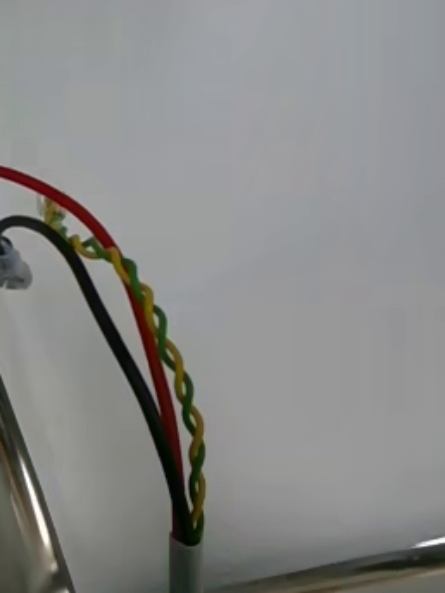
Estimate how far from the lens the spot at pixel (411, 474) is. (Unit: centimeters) 21.5
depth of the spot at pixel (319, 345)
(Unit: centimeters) 20.5
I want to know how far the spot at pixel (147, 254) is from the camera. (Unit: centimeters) 19.8
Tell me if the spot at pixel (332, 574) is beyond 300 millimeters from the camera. no
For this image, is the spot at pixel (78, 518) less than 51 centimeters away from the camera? yes
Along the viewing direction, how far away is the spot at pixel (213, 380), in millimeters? 208
